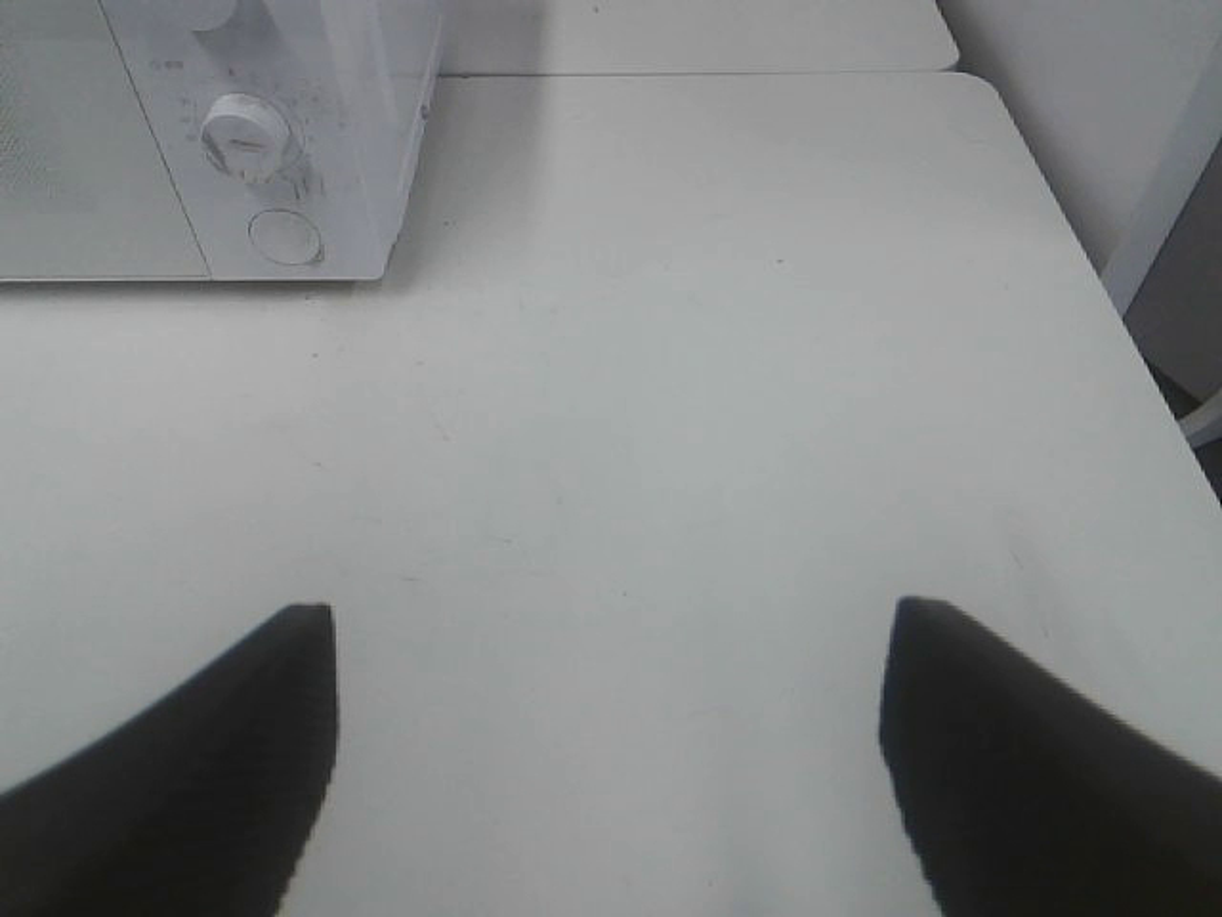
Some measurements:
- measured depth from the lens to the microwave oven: 455mm
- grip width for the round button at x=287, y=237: 35mm
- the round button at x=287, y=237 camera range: 498mm
